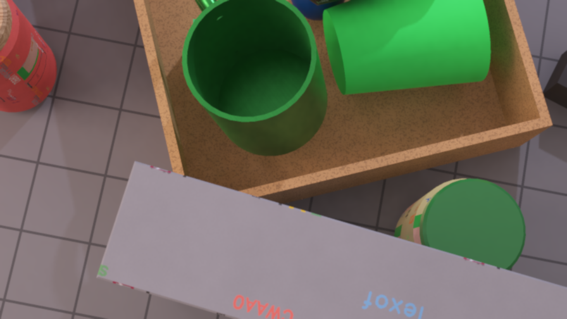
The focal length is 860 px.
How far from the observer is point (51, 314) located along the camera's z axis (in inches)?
24.99

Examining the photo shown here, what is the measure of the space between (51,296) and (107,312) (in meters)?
0.043

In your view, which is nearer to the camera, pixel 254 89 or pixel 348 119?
pixel 254 89

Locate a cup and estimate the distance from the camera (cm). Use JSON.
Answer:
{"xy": [406, 43], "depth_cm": 59.3}

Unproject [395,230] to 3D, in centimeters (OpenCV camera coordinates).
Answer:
(8.4, 5.3, 64.6)

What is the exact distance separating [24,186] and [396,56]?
29.4cm

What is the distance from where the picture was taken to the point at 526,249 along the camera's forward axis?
2.140 feet

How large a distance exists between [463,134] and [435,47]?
0.317 ft

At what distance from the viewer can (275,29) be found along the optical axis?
0.578 metres

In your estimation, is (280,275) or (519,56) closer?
(280,275)

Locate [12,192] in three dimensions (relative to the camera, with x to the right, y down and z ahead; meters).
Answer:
(-0.205, 0.025, 0.650)

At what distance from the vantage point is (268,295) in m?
0.363

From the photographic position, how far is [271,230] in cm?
36.7

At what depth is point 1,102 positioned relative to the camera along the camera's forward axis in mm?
623

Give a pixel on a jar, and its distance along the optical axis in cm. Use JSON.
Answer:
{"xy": [467, 222], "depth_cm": 54.4}

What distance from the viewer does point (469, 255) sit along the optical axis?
0.540 m

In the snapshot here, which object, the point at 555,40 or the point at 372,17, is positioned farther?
the point at 555,40

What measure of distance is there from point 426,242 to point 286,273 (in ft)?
0.652

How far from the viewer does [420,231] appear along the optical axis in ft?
1.810
